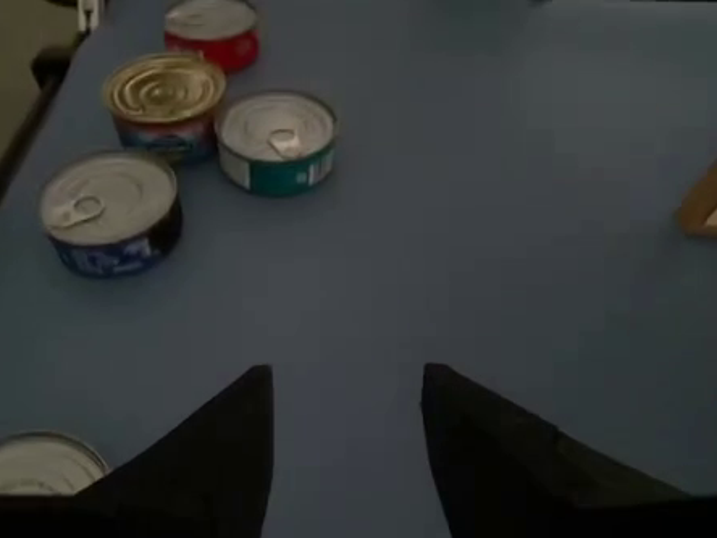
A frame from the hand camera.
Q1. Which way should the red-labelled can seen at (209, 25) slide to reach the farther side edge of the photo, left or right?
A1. right

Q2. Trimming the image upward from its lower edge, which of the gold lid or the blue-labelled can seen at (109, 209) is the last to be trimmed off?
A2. the gold lid

